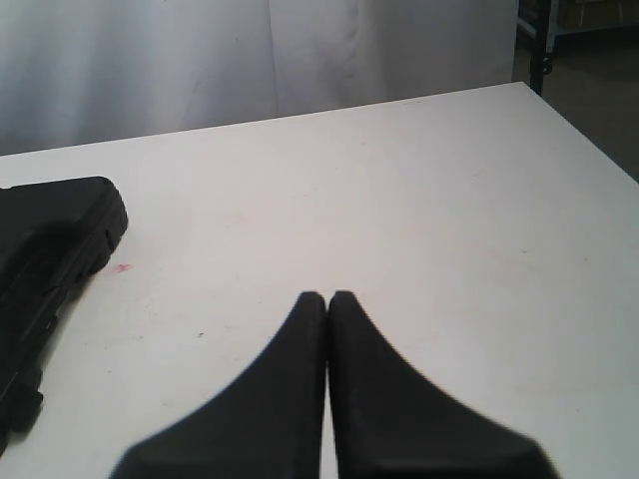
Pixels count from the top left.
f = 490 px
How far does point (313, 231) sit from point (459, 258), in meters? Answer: 0.134 meters
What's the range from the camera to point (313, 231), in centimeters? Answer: 45.6 centimeters
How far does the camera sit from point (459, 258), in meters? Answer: 0.400 meters
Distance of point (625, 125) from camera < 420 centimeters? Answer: yep
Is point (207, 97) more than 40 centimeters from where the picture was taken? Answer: yep
